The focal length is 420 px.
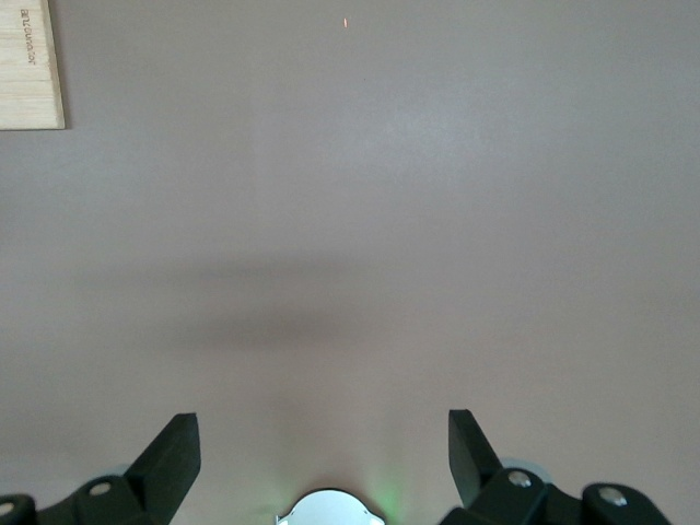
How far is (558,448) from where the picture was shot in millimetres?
700

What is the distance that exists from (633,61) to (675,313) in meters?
0.382

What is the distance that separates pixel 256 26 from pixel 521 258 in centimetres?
51.1

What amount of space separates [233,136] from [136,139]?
0.476ft

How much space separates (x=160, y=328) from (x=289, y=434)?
27.3 cm

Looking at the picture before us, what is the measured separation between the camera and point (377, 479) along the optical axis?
71.7cm

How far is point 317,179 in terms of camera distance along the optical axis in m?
0.626

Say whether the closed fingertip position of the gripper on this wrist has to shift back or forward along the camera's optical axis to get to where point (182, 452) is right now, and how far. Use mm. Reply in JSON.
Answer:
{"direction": "back", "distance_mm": 29}

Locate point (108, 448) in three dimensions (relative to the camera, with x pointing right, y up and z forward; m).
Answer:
(-0.416, -0.315, 0.715)

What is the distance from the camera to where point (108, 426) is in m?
0.707

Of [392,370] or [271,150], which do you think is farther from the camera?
[392,370]

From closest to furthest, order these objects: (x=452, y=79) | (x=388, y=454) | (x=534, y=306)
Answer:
(x=452, y=79)
(x=534, y=306)
(x=388, y=454)

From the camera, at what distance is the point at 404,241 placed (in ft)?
2.100

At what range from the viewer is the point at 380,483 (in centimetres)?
71.9

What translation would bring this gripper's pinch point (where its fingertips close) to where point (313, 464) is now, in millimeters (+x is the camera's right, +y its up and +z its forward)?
(-56, -279, 550)

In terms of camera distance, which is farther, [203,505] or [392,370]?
[203,505]

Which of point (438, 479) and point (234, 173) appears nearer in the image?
point (234, 173)

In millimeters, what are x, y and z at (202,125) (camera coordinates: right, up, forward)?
(-218, 203, 614)

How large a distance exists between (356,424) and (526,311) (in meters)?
0.331

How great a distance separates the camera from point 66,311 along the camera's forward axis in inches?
26.37

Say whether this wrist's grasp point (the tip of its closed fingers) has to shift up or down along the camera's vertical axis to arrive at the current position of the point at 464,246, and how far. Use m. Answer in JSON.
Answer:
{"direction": "up", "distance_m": 0.086}

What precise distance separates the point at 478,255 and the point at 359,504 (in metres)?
0.468

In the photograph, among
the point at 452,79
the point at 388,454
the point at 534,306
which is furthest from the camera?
the point at 388,454

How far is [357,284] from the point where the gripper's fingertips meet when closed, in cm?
49.2

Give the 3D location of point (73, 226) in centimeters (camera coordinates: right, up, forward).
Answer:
(-42.9, 5.7, 64.5)

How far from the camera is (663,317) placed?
65.5cm

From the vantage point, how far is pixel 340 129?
612 millimetres
